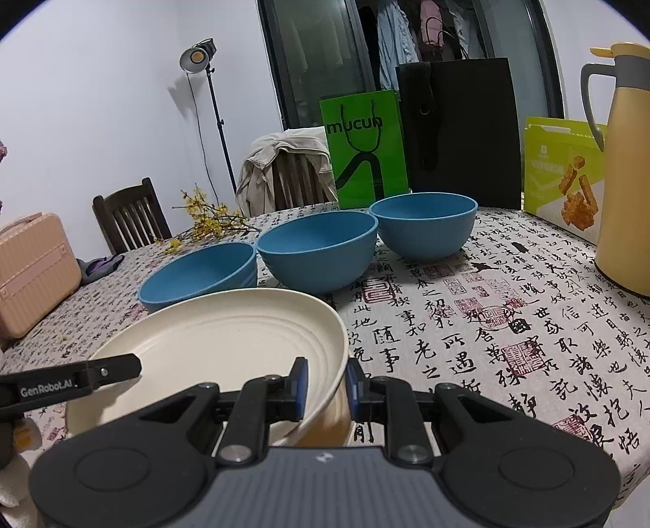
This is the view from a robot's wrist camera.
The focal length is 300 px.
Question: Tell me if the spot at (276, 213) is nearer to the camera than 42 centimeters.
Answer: no

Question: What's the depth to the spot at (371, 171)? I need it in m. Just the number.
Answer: 0.657

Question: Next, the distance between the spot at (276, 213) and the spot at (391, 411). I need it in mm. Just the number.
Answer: 798

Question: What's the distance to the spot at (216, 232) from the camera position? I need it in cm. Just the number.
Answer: 67.0

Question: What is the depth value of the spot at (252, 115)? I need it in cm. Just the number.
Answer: 174.6

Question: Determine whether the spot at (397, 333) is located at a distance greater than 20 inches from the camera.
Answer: no

